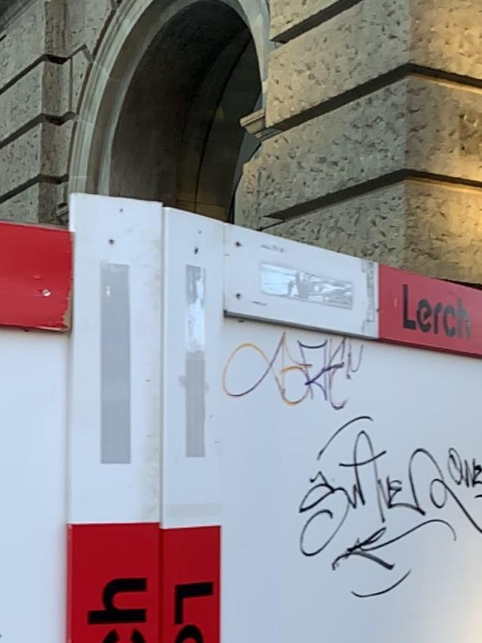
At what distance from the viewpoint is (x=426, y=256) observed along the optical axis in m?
2.72

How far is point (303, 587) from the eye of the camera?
2.10 m

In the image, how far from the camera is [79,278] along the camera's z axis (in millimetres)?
1792

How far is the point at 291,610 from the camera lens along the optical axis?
207 centimetres

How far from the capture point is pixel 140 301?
1792 millimetres

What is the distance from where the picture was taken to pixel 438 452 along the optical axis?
2.53 m
